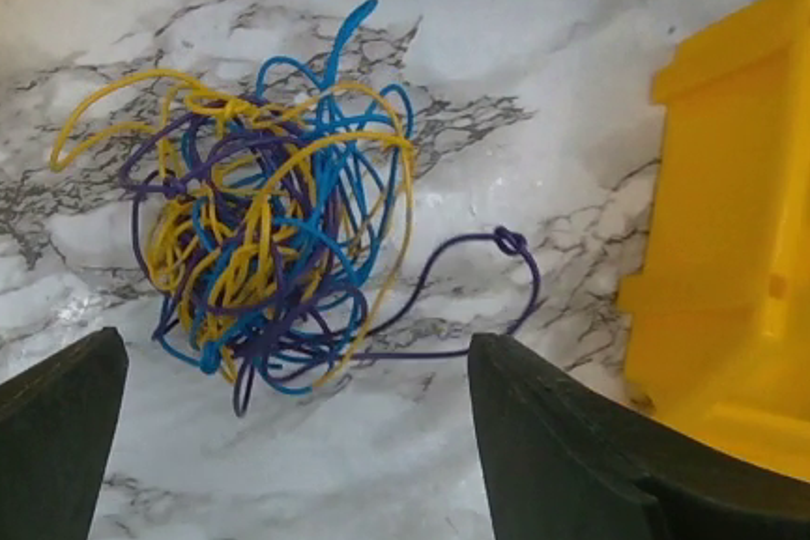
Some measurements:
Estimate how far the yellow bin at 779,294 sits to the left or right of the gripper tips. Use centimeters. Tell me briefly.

About 14.0 cm right, I think.

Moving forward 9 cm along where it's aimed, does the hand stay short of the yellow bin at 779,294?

No

